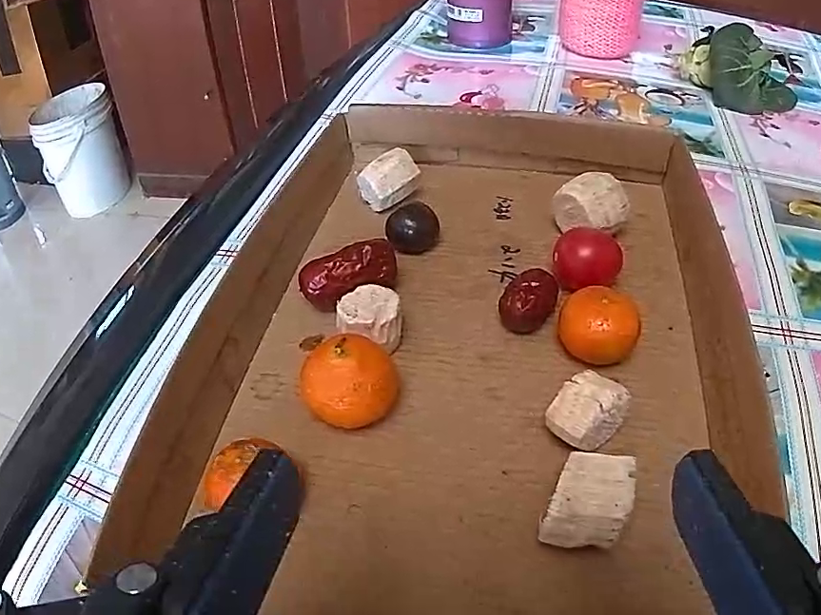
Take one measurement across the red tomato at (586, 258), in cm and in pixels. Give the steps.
Physical span: about 3.2 cm
Opposite edges: (553, 258), (622, 258)
Span in the image = 622 - 553 = 69 px
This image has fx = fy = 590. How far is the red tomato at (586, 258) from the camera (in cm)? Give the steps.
Distance from the camera = focal length * physical span / span in the image = 590 * 3.2 / 69 = 27.4 cm
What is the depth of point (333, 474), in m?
0.201
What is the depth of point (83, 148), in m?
1.447
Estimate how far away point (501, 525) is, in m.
0.189
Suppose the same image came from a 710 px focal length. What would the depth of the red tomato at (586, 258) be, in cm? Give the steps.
Distance from the camera = focal length * physical span / span in the image = 710 * 3.2 / 69 = 32.9 cm
